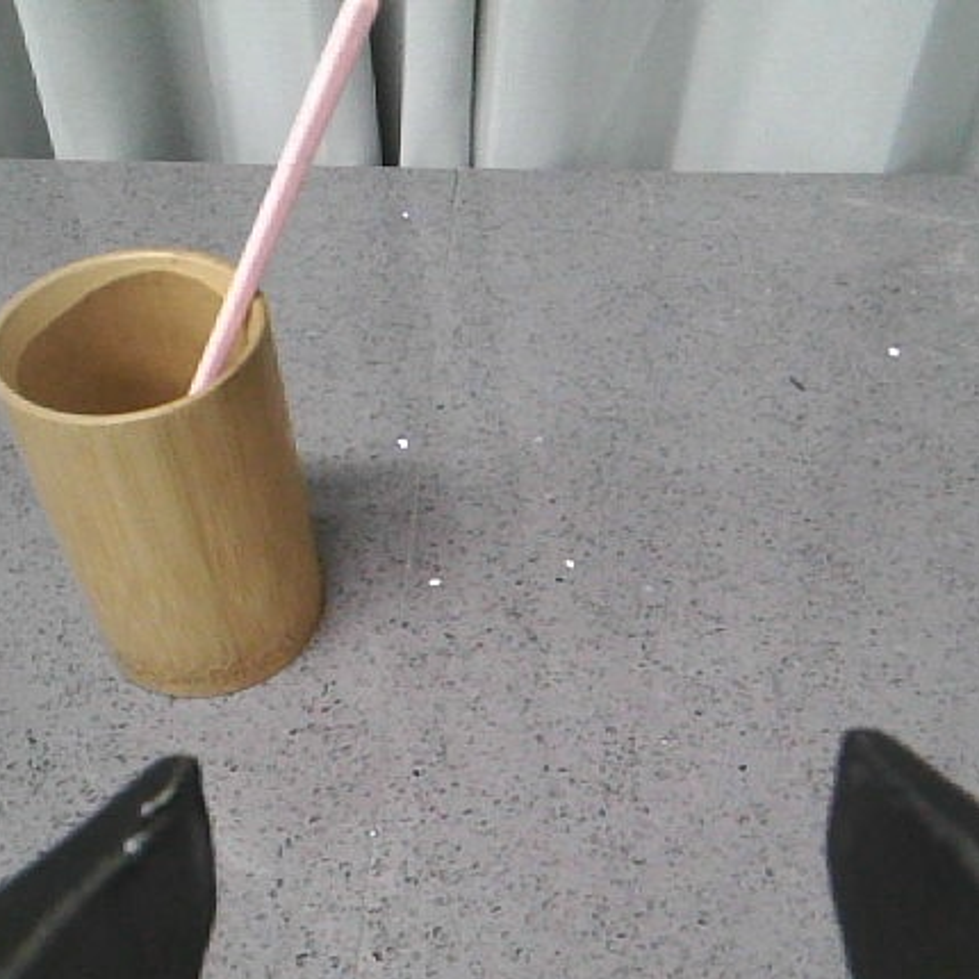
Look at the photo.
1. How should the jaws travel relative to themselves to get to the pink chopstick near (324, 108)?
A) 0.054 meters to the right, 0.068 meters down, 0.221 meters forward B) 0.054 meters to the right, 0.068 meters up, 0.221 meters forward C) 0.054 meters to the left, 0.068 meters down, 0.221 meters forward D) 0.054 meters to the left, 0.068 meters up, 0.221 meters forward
D)
